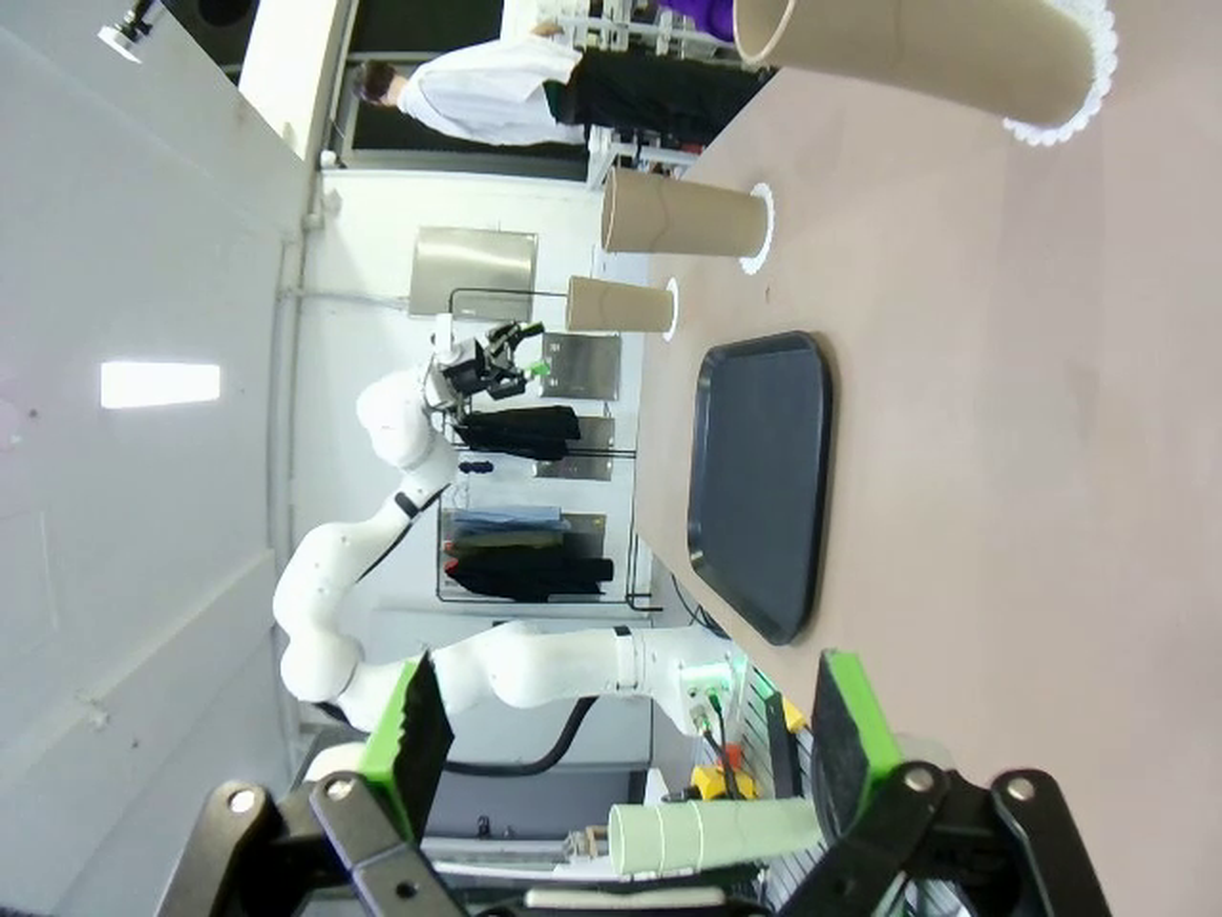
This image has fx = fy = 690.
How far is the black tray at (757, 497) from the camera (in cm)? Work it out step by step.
True span ≈ 26.0 cm
Edge pixels: (749, 621), (768, 339)
Apparent span = √((768 − 749)² + (621 − 339)²) = 283 px
Depth = focal length × true span ÷ apparent span = 690 × 26.0 ÷ 283 = 63.4 cm
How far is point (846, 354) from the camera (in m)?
0.491
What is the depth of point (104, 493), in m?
2.095
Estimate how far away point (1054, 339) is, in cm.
28.0
